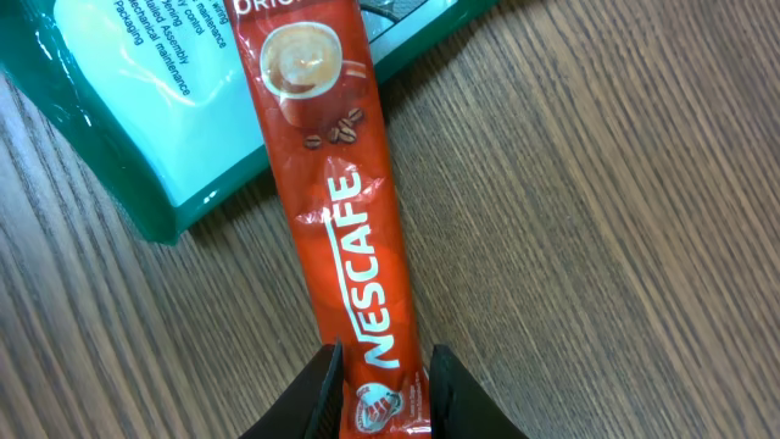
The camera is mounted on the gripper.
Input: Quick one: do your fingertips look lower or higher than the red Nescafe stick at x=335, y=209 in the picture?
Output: Lower
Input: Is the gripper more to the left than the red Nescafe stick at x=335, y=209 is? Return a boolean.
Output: False
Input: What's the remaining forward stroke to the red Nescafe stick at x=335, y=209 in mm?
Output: 9mm
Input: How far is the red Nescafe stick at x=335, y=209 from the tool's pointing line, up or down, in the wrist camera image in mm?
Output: Up by 36mm
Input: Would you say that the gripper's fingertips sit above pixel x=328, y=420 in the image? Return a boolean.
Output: True
